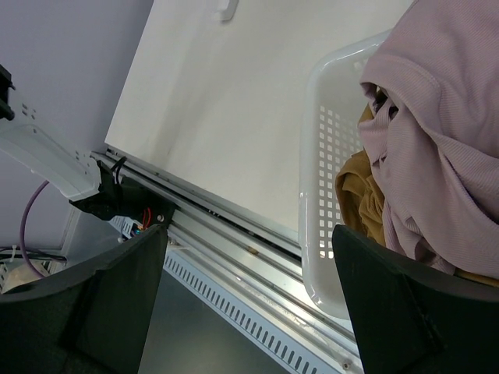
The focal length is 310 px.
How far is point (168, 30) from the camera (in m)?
0.71
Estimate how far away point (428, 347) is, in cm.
6.9
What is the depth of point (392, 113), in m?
0.25
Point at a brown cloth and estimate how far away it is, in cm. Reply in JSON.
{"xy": [361, 199], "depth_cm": 31.7}
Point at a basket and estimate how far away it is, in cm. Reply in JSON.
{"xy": [335, 104], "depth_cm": 33.9}
